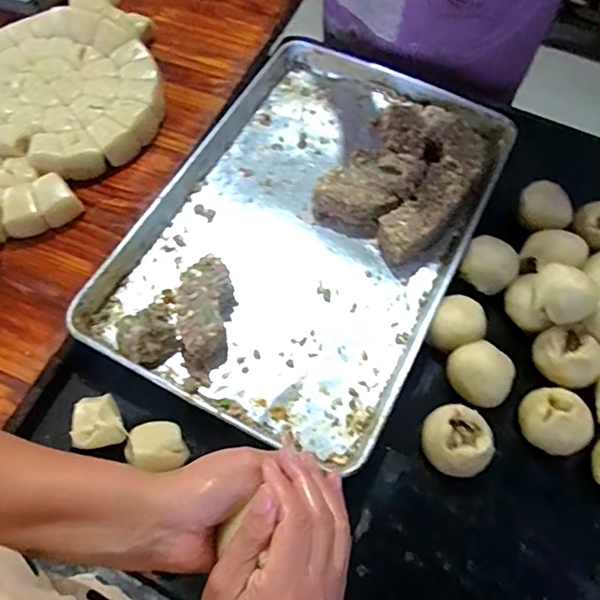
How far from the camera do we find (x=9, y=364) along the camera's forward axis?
0.640 m

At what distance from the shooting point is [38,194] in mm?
713

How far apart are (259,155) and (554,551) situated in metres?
0.666

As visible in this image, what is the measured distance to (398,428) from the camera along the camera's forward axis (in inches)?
24.94

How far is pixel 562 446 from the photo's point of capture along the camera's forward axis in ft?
1.969

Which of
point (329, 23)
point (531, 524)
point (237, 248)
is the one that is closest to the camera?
point (531, 524)

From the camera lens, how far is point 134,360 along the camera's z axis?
64.5 cm

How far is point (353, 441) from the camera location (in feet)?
2.070

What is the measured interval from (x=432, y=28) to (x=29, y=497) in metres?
0.878

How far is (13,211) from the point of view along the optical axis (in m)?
0.692

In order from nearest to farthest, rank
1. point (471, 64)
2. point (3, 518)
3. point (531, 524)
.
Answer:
point (3, 518), point (531, 524), point (471, 64)

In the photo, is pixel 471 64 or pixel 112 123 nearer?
pixel 112 123

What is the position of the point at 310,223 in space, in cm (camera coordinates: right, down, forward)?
(1.5, -11.1, 77.3)

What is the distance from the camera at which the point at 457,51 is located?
2.942ft

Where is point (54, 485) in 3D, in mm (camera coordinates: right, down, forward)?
(-146, 110, 315)

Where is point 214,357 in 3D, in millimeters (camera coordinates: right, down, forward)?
(-109, 73, 680)

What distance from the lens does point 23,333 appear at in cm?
64.9

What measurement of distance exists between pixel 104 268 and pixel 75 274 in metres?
0.042

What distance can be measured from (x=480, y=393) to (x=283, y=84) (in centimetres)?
60.0

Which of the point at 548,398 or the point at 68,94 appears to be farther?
the point at 68,94

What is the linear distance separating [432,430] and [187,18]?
802mm

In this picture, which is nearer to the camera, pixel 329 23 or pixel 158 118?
pixel 158 118

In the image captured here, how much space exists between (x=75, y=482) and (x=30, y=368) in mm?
374
